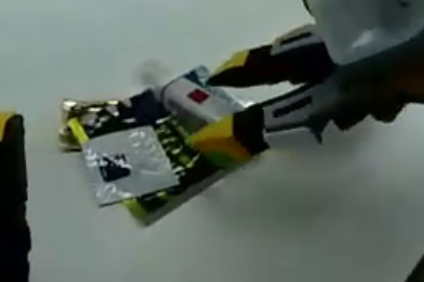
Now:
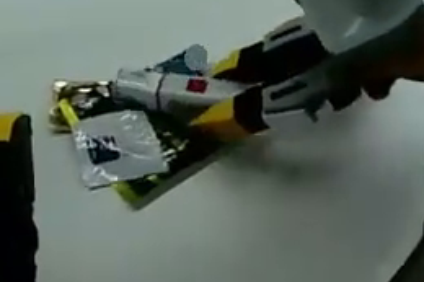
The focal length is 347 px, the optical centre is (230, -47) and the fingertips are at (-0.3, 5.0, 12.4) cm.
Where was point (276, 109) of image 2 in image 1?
[279, 126]
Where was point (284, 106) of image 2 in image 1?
[288, 123]
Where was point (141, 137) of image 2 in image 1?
[150, 154]
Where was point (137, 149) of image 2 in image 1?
[147, 165]
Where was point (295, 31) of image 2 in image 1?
[305, 38]
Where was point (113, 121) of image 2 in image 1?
[122, 139]
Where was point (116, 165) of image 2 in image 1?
[127, 182]
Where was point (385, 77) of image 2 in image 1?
[393, 95]
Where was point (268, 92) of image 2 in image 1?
[270, 109]
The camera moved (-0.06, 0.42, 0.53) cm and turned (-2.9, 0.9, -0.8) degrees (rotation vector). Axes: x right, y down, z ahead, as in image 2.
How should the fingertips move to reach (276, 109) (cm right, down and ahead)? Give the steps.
Match in image 1: (279, 126)
Lens distortion: too large to triangulate
Depth: about 20.6 cm
Right of the camera: about 2.9 cm
Down from the camera: about 10.1 cm
From the fingertips = (right, down, depth) - fingertips = (2.9, 10.1, 20.6) - (-0.3, 5.0, 12.4) = (3.2, 5.1, 8.2) cm
Between the fingers? no
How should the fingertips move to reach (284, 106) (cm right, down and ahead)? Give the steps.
Match in image 1: (288, 123)
Lens distortion: too large to triangulate
Depth: about 20.4 cm
Right of the camera: about 3.4 cm
Down from the camera: about 9.8 cm
From the fingertips = (right, down, depth) - fingertips = (3.4, 9.8, 20.4) - (-0.3, 5.0, 12.4) = (3.7, 4.8, 8.0) cm
Between the fingers? no
